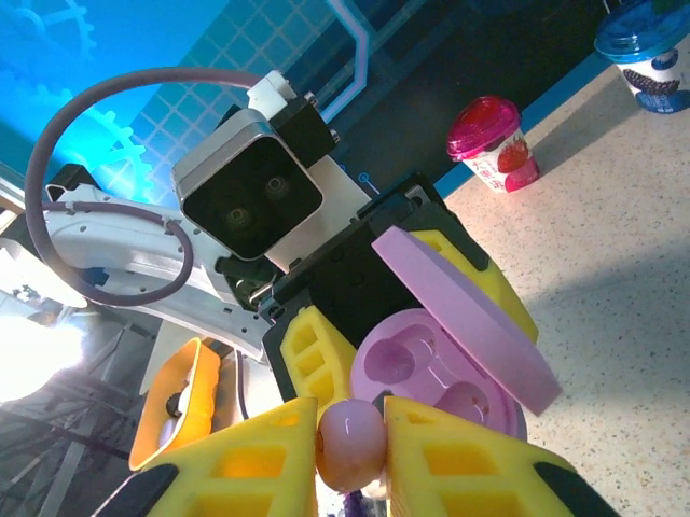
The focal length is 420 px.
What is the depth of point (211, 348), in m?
0.876
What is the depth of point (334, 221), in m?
0.191
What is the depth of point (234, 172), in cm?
14.1
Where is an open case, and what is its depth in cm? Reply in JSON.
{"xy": [431, 367], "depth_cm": 11.5}
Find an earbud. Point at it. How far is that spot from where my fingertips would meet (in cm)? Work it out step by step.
Where the fingertips would meet: pixel (352, 419), depth ≈ 9.3 cm
Earbud: pixel (350, 442), depth ≈ 8.0 cm
Ahead = object depth − fingertip depth = 8.0 − 9.3 = -1.3 cm
Right of the fingertips ≈ -0.1 cm
Down from the fingertips ≈ -0.1 cm
Distance = √(ahead² + right² + down²) = √((-1.3)² + (-0.1)² + (-0.1)²) = 1.3 cm
